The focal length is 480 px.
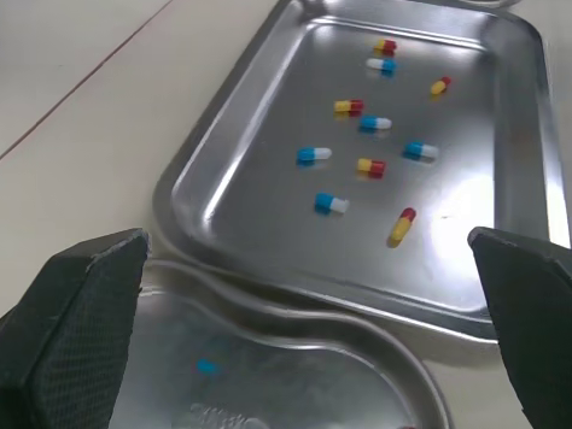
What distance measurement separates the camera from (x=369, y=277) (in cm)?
24.5

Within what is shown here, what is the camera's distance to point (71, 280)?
2.73 inches

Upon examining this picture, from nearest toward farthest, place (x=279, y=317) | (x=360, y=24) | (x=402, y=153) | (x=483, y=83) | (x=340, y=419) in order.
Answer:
(x=340, y=419) → (x=279, y=317) → (x=402, y=153) → (x=483, y=83) → (x=360, y=24)

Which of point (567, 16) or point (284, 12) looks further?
point (567, 16)

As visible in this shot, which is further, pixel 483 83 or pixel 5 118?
pixel 483 83

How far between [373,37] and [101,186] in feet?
0.845

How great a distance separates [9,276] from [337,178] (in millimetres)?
189

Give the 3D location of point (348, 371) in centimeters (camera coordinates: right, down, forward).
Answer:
(2.7, 6.9, 21.1)

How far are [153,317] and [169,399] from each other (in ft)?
0.130

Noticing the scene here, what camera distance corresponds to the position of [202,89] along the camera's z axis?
34.2 cm

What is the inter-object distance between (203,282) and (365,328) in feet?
0.257

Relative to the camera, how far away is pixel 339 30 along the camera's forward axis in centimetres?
40.7

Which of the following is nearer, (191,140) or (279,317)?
(279,317)

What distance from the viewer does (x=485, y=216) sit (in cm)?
27.6

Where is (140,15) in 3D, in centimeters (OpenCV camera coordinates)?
(-12.9, -17.8, 41.4)

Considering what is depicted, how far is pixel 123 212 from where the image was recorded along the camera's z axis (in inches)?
10.44

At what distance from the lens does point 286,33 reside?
38.2cm

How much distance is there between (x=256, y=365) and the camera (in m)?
0.214

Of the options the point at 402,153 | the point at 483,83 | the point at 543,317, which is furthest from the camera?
the point at 483,83

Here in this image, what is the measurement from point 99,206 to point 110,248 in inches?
7.95

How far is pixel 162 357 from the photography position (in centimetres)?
21.5

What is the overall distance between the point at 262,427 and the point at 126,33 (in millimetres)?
335

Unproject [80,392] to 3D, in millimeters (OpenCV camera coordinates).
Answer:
(-29, 25, 67)
